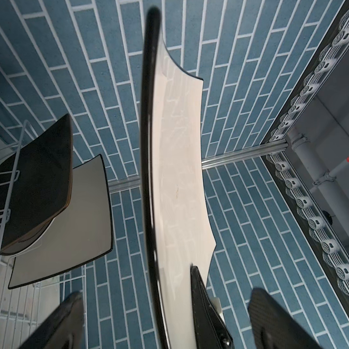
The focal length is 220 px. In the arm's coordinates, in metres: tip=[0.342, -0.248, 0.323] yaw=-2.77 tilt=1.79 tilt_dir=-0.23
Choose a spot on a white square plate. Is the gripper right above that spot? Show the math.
White square plate: at (79, 223)
Spot straight below the gripper: (164, 299)
Gap right in the image ~ -0.171 m
Gap up in the image ~ 0.312 m
Image right, in the arm's axes = (cos(yaw), sin(yaw)) = (cos(-2.77), sin(-2.77)) = (-0.932, -0.363)
Image up, in the arm's axes = (-sin(yaw), cos(yaw)) = (0.363, -0.932)
Move = gap right * image right + gap up * image up = -0.171 * (-0.932, -0.363) + 0.312 * (0.363, -0.932) = (0.273, -0.229) m
New position = tip + move = (0.342, -0.248) + (0.273, -0.229) = (0.615, -0.477) m
Distance to move = sqrt(0.273**2 + (-0.229)**2) = 0.356 m
Lined up (within 0.02 m)? 0.356 >= 0.02, so no
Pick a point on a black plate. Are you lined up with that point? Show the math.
Black plate: at (32, 189)
Spot straight below the gripper: (164, 299)
Gap right in the image ~ -0.196 m
Gap up in the image ~ 0.200 m
Image right, in the arm's axes = (cos(yaw), sin(yaw)) = (cos(-2.77), sin(-2.77)) = (-0.932, -0.363)
Image up, in the arm's axes = (-sin(yaw), cos(yaw)) = (0.363, -0.932)
Move = gap right * image right + gap up * image up = -0.196 * (-0.932, -0.363) + 0.200 * (0.363, -0.932) = (0.255, -0.115) m
New position = tip + move = (0.342, -0.248) + (0.255, -0.115) = (0.597, -0.363) m
Distance to move = sqrt(0.255**2 + (-0.115)**2) = 0.280 m
Lined up (within 0.02 m)? 0.280 >= 0.02, so no
